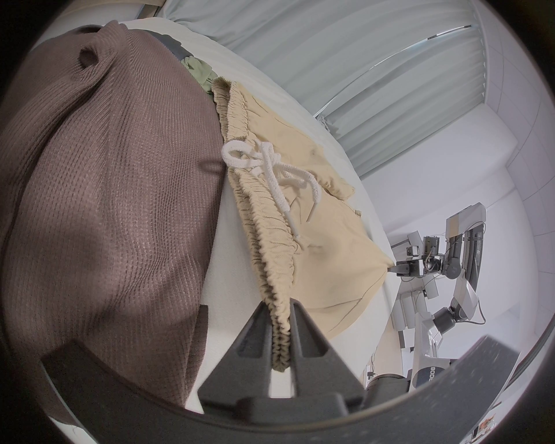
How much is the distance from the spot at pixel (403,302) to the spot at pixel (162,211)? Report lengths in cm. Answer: 271.5
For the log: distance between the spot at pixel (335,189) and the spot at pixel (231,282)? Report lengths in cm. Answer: 33.0
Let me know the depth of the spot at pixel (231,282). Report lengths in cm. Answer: 11.4
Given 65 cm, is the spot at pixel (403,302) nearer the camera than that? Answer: no
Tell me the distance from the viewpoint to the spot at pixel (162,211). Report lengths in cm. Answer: 7.9
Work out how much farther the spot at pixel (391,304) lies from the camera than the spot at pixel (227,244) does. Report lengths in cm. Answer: 30.2
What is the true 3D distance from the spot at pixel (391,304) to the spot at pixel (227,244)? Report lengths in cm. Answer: 63.2
